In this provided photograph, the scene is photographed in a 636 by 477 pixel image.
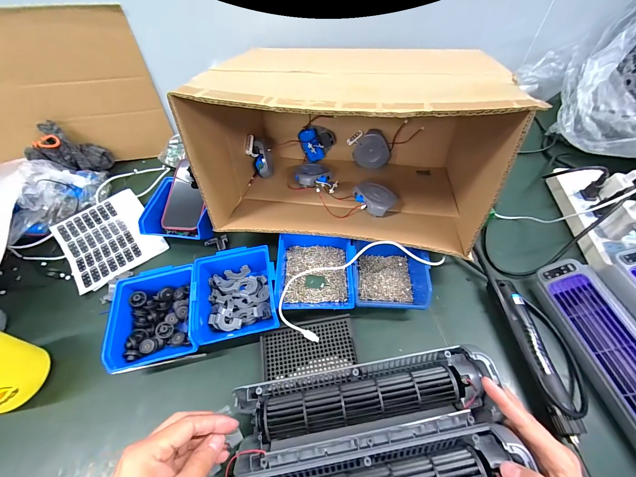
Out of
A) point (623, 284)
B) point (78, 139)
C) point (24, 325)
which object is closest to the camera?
point (623, 284)

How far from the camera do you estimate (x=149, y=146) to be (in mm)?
720

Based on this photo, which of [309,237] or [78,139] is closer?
[309,237]

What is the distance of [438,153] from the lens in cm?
61.8

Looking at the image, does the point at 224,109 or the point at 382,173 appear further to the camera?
the point at 382,173

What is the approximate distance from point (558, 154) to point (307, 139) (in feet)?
1.851

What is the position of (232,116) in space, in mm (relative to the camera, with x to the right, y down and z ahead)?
(-151, -216, 502)

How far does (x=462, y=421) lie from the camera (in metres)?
0.322

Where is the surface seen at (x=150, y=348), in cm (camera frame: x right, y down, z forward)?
(-24.7, 16.2, 42.0)

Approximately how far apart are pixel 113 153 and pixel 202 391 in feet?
2.025

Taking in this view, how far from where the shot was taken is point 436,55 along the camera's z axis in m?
0.445

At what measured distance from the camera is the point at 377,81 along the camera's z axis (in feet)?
1.264

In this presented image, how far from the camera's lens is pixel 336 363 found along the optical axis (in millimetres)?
396

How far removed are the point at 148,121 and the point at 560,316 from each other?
894mm

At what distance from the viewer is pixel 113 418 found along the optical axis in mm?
398

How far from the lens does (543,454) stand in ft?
0.922

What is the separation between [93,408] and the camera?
406 mm

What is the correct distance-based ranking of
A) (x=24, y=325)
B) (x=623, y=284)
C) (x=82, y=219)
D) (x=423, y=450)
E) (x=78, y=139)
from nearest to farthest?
1. (x=423, y=450)
2. (x=623, y=284)
3. (x=24, y=325)
4. (x=82, y=219)
5. (x=78, y=139)

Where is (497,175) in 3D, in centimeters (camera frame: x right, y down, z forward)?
(21.6, -7.5, 34.1)

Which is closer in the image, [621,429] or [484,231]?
[621,429]

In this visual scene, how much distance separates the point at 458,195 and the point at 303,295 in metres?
0.352

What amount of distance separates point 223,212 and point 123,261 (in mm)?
222

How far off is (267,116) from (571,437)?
0.721 metres
